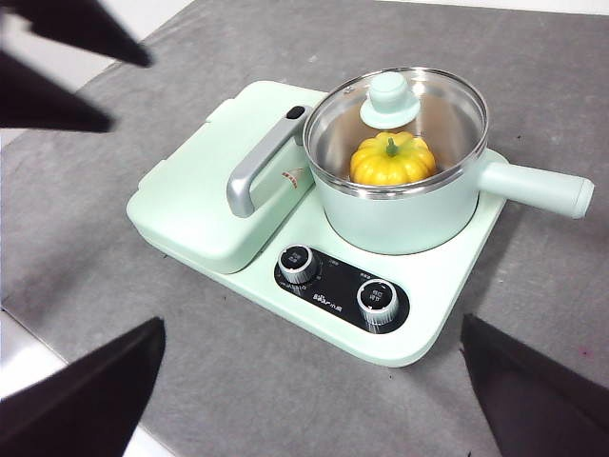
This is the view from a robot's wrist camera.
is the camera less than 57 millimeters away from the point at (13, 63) No.
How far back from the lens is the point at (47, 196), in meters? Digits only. 0.651
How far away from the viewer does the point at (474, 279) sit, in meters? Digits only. 0.424
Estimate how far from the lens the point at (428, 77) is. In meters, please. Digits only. 0.386
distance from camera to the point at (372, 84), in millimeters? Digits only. 345
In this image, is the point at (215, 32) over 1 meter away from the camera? No.
